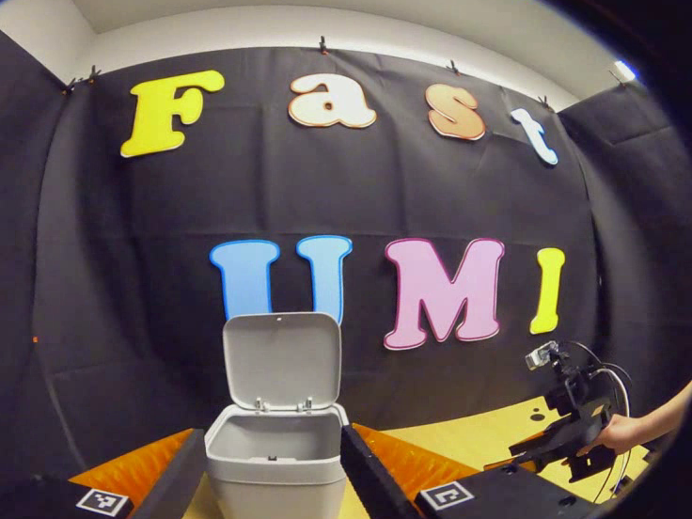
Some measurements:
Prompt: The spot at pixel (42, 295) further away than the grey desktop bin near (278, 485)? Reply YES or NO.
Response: YES

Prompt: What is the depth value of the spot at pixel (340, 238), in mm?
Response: 711 mm from the camera.

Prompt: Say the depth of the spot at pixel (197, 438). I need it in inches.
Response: 4.3 in from the camera.

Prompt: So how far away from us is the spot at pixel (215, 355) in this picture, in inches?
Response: 25.4 in from the camera.

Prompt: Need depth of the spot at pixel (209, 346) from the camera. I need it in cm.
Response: Approximately 64.3 cm.

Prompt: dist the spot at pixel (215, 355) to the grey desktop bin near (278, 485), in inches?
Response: Straight line: 18.2 in.

